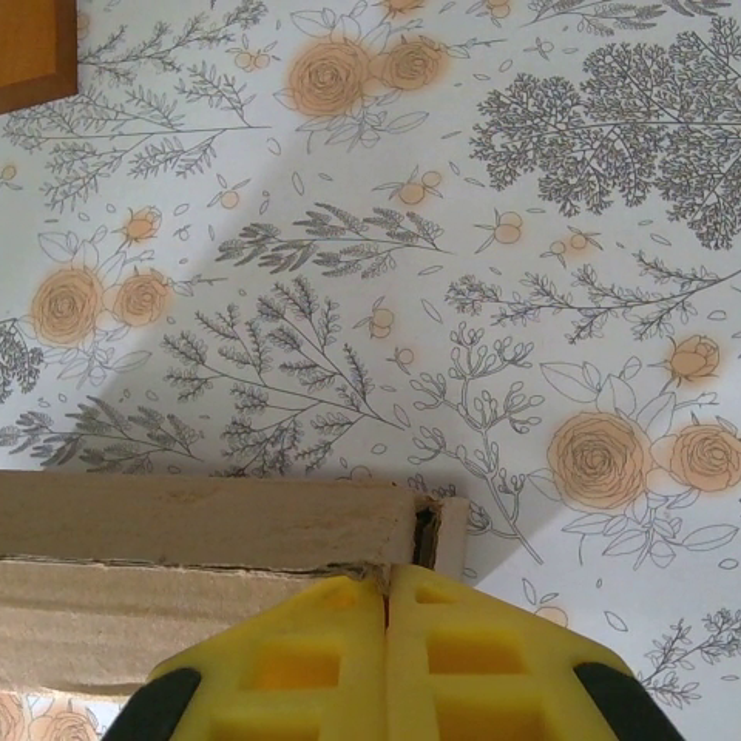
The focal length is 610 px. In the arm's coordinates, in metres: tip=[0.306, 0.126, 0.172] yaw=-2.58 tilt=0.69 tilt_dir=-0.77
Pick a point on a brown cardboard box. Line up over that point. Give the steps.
Brown cardboard box: at (28, 582)
Where the gripper would land: (456, 546)
Gap right in the image: about -0.068 m
Gap up in the image: about 0.001 m
Image right, in the arm's axes = (cos(yaw), sin(yaw)) = (cos(-2.58), sin(-2.58)) = (-0.846, -0.533)
Image up, in the arm's axes = (-sin(yaw), cos(yaw)) = (0.533, -0.846)
Move = gap right * image right + gap up * image up = -0.068 * (-0.846, -0.533) + 0.001 * (0.533, -0.846) = (0.058, 0.035) m
New position = tip + move = (0.306, 0.126) + (0.058, 0.035) = (0.364, 0.161) m
Distance to move = sqrt(0.058^2 + 0.035^2) = 0.068 m
Lined up already (within 0.02 m)? 0.068 >= 0.02, so no
